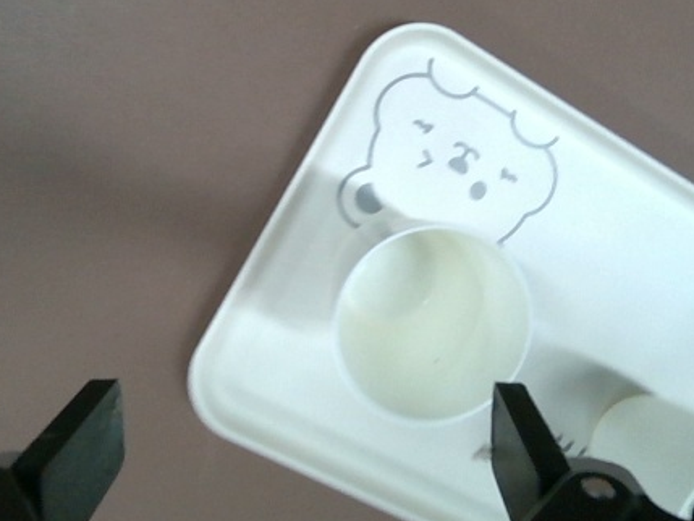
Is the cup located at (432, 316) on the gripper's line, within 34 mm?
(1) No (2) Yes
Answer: 1
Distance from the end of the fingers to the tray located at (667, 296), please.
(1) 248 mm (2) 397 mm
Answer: 1
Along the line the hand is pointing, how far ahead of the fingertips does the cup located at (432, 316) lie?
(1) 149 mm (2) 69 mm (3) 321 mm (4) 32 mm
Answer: 1
